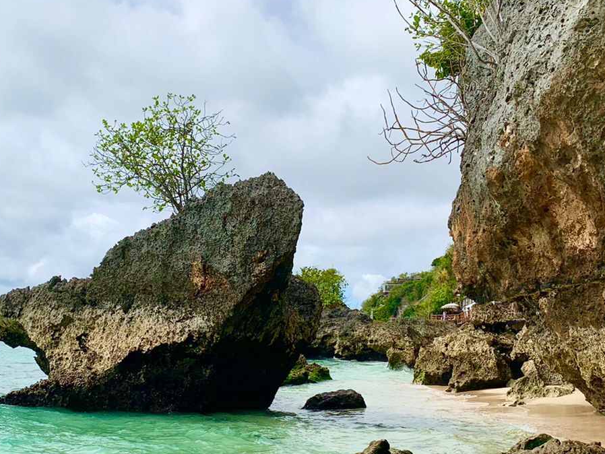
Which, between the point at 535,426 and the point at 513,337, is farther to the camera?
the point at 513,337

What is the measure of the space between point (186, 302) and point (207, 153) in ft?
27.5

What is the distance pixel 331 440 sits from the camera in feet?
39.0

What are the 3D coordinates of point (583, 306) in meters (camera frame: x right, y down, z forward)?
(3.50, 0.99, 8.18)

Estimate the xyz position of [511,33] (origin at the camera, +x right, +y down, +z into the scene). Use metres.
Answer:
(2.74, -2.57, 8.56)

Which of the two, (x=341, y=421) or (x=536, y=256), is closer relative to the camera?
(x=536, y=256)

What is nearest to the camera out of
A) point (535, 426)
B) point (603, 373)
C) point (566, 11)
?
point (566, 11)

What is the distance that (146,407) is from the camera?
1525cm

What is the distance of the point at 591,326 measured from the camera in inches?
322

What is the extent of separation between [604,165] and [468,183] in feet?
10.4

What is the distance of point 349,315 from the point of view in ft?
180

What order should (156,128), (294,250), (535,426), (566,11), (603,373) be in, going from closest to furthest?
(566,11) → (603,373) → (535,426) → (294,250) → (156,128)

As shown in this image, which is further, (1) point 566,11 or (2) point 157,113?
(2) point 157,113

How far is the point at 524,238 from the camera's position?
8.51 meters

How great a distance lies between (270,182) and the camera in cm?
1528

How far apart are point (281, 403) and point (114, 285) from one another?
6.87 m

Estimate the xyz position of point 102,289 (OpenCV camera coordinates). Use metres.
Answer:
(-4.99, 1.55, 15.35)

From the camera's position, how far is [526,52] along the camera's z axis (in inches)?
297

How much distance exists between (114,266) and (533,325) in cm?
989

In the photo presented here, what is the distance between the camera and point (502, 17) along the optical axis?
9915 mm

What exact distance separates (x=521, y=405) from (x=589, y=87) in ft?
39.9

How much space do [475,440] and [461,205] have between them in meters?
4.10

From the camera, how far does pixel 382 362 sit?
45397mm
